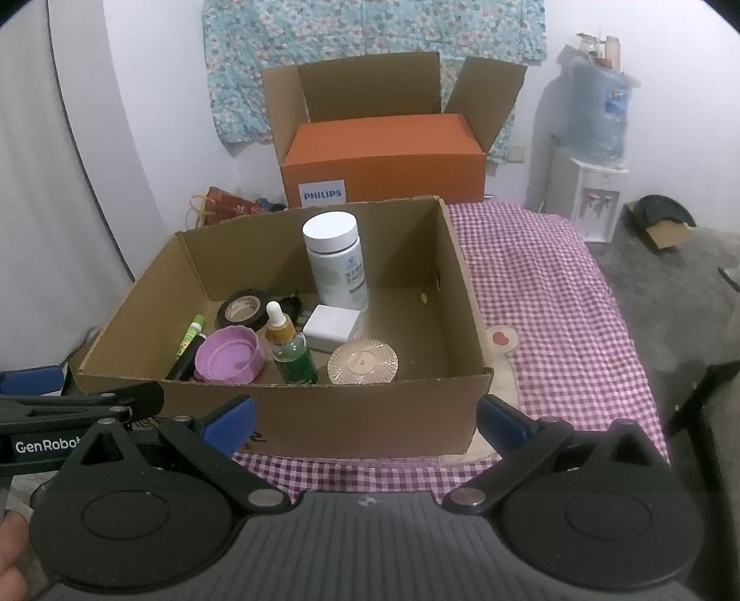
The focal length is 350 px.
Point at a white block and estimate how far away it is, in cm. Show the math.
Location: (331, 326)
Opposite edges: (329, 352), (336, 307)
Size in the image = √((336 − 329)² + (352 − 307)²) = 46 px
Real size ≈ 4.5 cm
Depth = focal length × real size / size in the image = 350 × 4.5 / 46 = 34.2 cm
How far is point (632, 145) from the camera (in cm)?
109.4
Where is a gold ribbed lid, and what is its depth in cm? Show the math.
Location: (363, 363)
Opposite edges: (328, 361), (398, 361)
Size in the image = 398 − 328 = 70 px
Real size ≈ 5.6 cm
Depth = focal length × real size / size in the image = 350 × 5.6 / 70 = 28.0 cm
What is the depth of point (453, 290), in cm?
27.2
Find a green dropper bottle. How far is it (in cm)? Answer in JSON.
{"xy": [292, 352], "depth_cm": 27.2}
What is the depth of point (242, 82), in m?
1.106
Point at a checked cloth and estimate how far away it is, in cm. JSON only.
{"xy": [555, 296], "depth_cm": 36.6}
